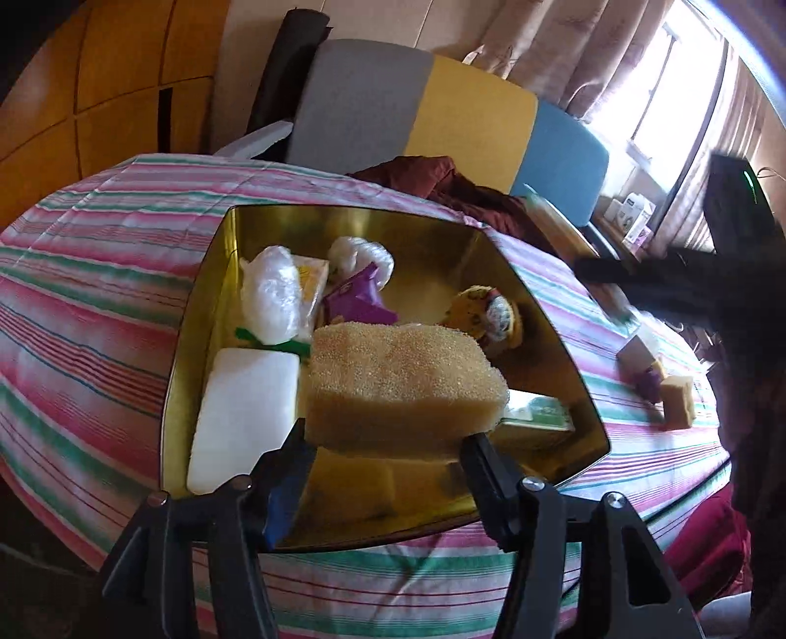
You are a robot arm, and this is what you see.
grip width for the tan sponge: 68 mm.
the gold tin z distance from camera: 279 mm.
